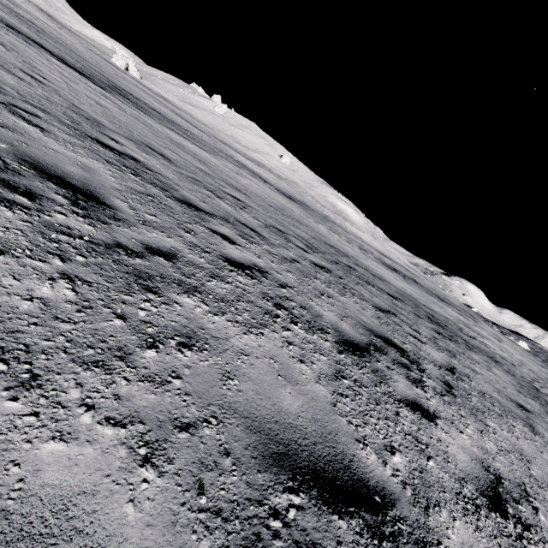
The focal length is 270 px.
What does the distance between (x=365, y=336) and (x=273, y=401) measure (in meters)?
3.26

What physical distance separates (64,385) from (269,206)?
1241 centimetres

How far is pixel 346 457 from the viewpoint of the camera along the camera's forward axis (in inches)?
85.2

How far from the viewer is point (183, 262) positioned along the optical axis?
3359 mm

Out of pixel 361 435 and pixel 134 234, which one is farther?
pixel 134 234

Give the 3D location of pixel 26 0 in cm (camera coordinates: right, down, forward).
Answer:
(-4402, -4858, 4866)

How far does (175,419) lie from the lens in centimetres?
162

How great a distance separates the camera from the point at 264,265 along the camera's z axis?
507 cm

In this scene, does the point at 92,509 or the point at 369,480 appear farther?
the point at 369,480

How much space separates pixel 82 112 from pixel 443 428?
33.3 feet

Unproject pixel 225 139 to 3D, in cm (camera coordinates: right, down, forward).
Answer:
(-1084, -3021, 6138)

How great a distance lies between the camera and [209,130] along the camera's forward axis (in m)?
55.8

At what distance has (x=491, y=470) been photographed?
11.2 ft

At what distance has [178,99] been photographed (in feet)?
225

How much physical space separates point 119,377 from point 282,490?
1.18 m

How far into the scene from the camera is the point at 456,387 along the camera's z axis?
5648mm

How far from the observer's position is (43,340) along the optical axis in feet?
5.11

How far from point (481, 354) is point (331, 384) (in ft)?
43.2

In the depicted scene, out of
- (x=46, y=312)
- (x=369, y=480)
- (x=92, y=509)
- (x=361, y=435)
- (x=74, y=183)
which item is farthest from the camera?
(x=74, y=183)

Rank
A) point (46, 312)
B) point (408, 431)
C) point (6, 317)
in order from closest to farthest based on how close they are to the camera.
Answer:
point (6, 317) → point (46, 312) → point (408, 431)

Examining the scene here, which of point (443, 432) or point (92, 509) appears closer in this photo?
point (92, 509)

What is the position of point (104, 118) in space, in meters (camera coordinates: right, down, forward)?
(-5.04, -4.63, 8.17)

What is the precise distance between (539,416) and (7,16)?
1373 inches
